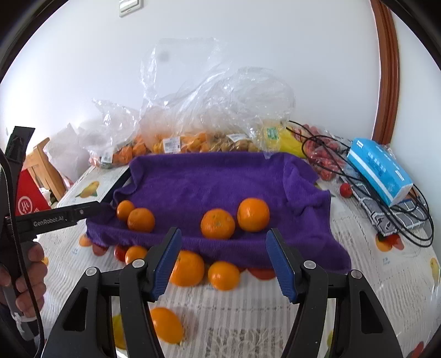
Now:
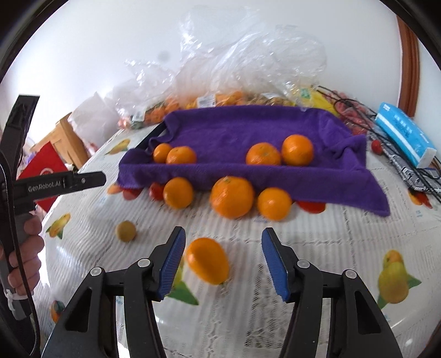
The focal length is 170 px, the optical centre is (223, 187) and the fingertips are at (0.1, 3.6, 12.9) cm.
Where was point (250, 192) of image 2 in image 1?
[200, 267]
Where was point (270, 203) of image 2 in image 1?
[218, 277]
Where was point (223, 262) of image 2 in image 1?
[179, 325]
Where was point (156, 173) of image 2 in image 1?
[119, 237]
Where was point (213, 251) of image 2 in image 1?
[170, 317]
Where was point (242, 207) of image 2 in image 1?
[194, 280]
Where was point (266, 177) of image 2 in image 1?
[217, 251]
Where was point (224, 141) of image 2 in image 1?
[185, 195]
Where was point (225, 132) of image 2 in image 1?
[186, 184]
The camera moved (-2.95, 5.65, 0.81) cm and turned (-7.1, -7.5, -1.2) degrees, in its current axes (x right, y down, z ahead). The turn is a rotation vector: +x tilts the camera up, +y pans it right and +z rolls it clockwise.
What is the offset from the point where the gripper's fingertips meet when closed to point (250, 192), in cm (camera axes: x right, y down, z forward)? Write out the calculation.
Same point in image 1: (200, 267)
Lens distortion: too large to triangulate
Depth by eye: about 16.4 cm
Right of the camera = (x - centre x) * depth / focal length = (250 - 223) * 16.4 / 170 = 2.6 cm
Down from the camera = (y - centre y) * depth / focal length = (192 - 187) * 16.4 / 170 = 0.5 cm
Offset = (right, down, depth) - fingertips = (2.6, 0.5, 16.4) - (0.1, 3.6, 12.9) = (2.5, -3.1, 3.5) cm
Would closing now pinch that exact spot? no
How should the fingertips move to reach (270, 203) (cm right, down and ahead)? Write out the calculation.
Same point in image 1: (218, 277)
Lens distortion: too large to triangulate
Depth by eye: about 15.4 cm
Right of the camera = (x - centre x) * depth / focal length = (270 - 223) * 15.4 / 170 = 4.3 cm
Down from the camera = (y - centre y) * depth / focal length = (203 - 187) * 15.4 / 170 = 1.4 cm
Offset = (right, down, depth) - fingertips = (4.3, 1.4, 15.4) - (0.1, 3.6, 12.9) = (4.2, -2.2, 2.5) cm
Would closing now pinch that exact spot? no
